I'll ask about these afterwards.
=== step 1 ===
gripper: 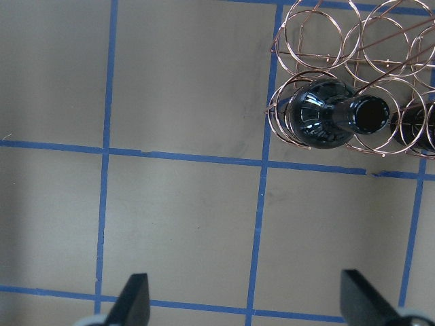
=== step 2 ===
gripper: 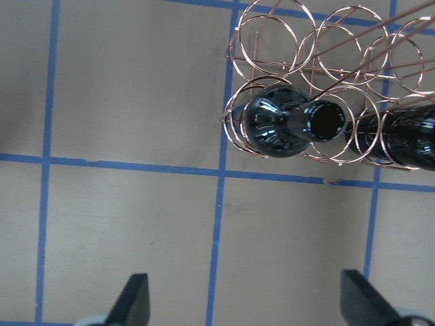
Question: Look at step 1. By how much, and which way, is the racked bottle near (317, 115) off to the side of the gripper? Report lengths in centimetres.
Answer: 8.0 centimetres to the right

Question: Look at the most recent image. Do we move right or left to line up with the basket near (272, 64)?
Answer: right

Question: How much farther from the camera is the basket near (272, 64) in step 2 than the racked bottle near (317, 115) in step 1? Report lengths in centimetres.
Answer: 15.7 centimetres

